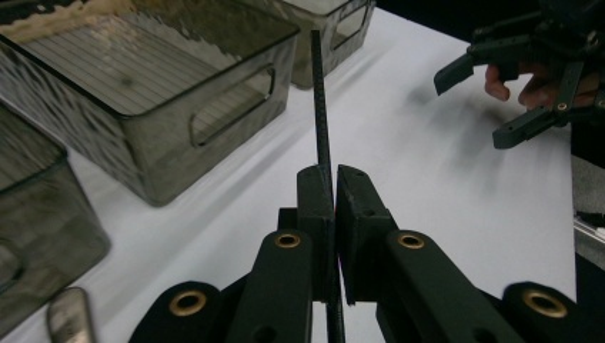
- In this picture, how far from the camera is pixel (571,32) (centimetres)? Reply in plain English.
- The depth is 24.2 cm.
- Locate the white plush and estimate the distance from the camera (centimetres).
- I can't tell, because I don't see any white plush.
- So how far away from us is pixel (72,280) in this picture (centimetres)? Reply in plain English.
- I'd estimate 16.1 cm.
